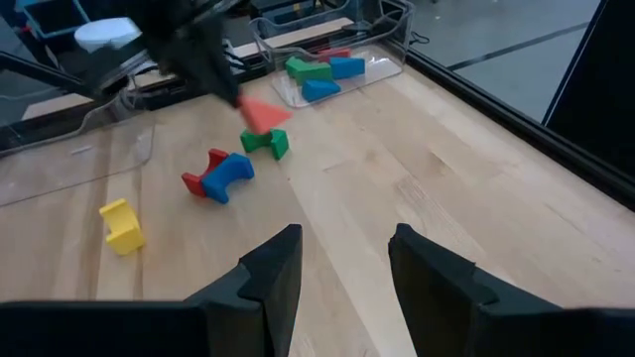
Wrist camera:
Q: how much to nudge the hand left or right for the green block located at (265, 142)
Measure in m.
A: 0.090 metres left.
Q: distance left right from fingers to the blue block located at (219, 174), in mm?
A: 137 millimetres left.
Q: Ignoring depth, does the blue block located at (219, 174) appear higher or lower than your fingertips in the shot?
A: Higher.
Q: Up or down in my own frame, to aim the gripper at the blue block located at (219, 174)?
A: Down.
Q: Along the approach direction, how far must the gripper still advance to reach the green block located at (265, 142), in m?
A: Approximately 0.362 metres.
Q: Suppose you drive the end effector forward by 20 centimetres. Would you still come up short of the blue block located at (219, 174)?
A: Yes.
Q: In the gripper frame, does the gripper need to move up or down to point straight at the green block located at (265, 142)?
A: Down.
